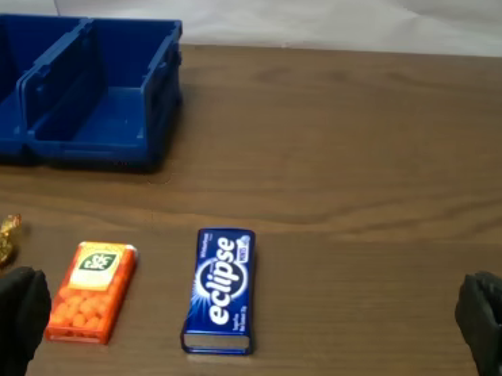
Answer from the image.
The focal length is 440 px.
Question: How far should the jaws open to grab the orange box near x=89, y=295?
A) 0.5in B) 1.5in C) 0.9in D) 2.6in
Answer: B

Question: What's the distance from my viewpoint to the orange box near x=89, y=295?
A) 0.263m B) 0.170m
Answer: A

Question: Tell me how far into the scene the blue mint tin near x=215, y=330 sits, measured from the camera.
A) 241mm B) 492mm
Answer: A

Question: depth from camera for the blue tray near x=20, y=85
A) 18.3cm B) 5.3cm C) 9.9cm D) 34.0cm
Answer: D

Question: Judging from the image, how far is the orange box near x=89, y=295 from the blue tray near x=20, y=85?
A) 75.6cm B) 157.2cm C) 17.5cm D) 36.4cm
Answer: C

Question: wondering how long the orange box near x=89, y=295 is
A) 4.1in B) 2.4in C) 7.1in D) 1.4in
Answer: B

